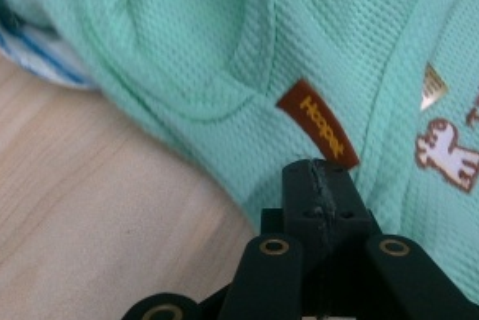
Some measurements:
Query: Can you tell how far the small giraffe logo is from the camera?
Result: 0.102 m
Query: Can you tell how far the little brown label is from the camera?
Result: 0.097 m
